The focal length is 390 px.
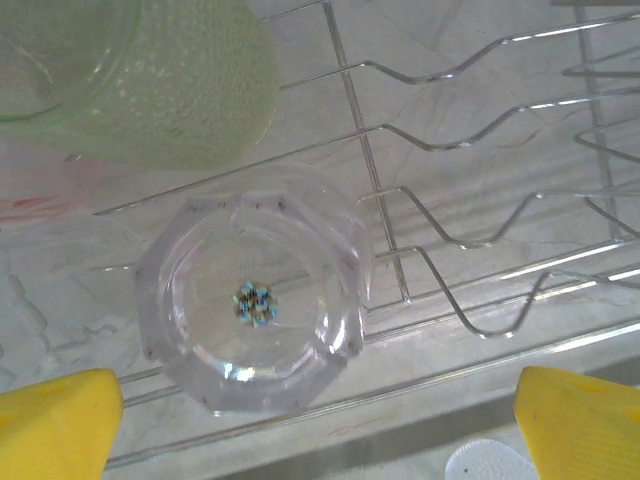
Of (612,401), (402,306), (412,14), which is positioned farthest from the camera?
(402,306)

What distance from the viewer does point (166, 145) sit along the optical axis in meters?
0.115

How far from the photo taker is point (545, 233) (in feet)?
0.723

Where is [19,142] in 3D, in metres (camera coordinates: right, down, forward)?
(-0.162, -0.054, 0.214)

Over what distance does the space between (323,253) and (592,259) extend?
0.644 ft

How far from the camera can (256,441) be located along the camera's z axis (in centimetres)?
24.7

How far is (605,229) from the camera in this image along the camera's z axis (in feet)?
0.721

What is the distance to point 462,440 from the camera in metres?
0.245

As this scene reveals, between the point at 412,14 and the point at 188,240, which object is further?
the point at 412,14

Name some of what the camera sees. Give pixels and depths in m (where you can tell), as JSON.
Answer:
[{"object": "clear faceted cup", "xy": [255, 301]}, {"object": "wires", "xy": [430, 145]}, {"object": "green cup", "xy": [151, 81], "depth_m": 0.085}]

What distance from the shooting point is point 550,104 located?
0.207 meters

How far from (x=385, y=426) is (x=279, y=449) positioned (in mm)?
69

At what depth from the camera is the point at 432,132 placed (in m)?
0.211

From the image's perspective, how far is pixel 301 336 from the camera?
0.112m

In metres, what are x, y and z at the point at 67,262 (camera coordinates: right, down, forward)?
(-0.143, 0.012, 0.226)

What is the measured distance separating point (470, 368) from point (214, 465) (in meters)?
0.173

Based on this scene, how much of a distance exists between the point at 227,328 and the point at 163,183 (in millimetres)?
132

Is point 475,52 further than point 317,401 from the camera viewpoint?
No
